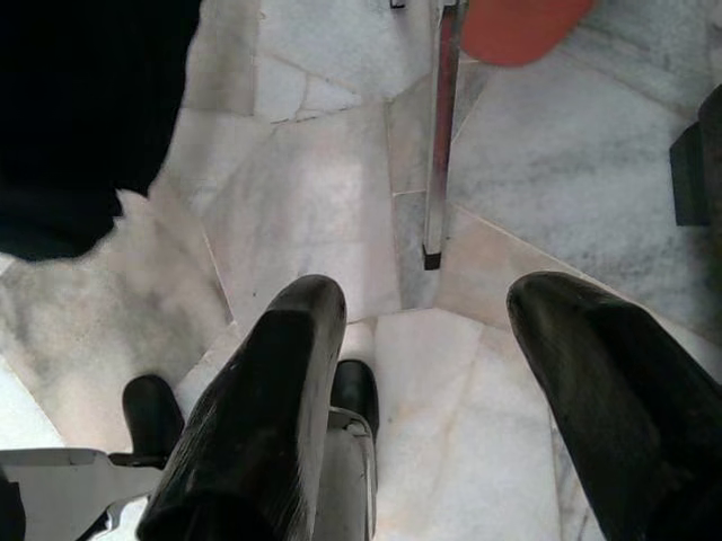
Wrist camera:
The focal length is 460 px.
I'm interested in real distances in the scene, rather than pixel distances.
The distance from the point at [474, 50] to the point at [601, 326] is 70.8 centimetres.
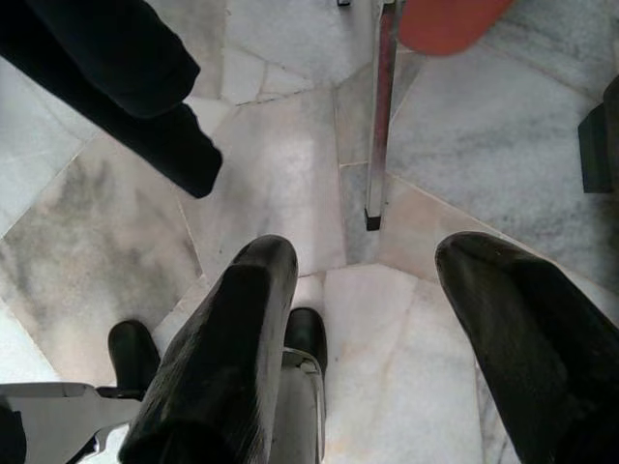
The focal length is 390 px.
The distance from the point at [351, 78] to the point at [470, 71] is 21.1 centimetres.
